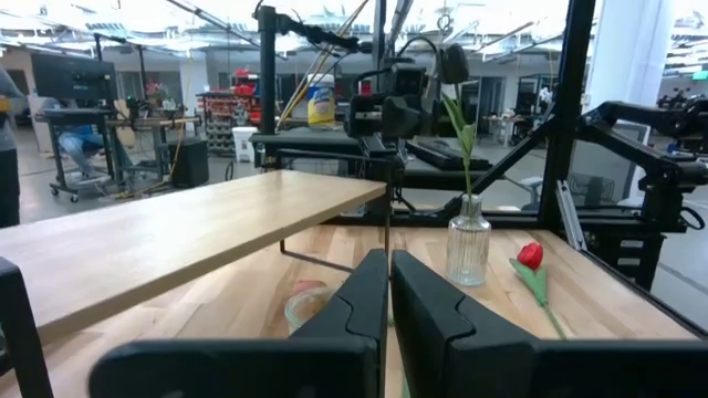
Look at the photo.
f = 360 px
Which lies at the greater depth: the spot at pixel column 506, row 25 or the spot at pixel column 133, row 249?
the spot at pixel column 506, row 25
How much is the distance from the spot at pixel column 236, row 224 to the spot at pixel column 474, row 268 (millimeters)?
approximately 350 millimeters
Work out how far the spot at pixel column 506, row 25 is from the spot at pixel column 133, row 249. Answer in millimeters.
approximately 4388 millimeters
